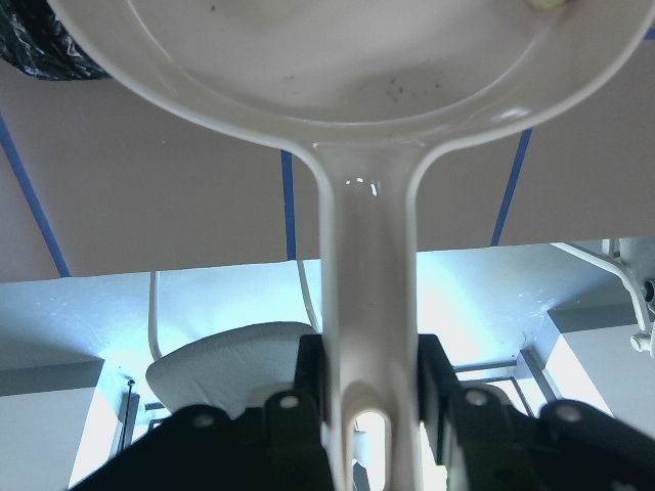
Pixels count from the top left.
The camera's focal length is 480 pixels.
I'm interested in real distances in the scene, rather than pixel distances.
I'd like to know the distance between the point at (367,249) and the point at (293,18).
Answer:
11.1 cm
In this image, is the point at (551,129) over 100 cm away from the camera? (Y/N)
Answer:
N
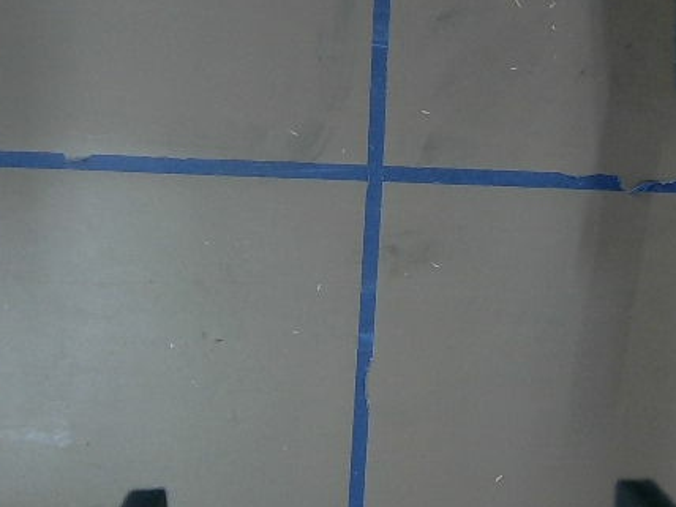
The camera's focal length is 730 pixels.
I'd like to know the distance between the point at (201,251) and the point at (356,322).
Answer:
10.6 cm
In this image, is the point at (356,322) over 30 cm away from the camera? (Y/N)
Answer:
Y
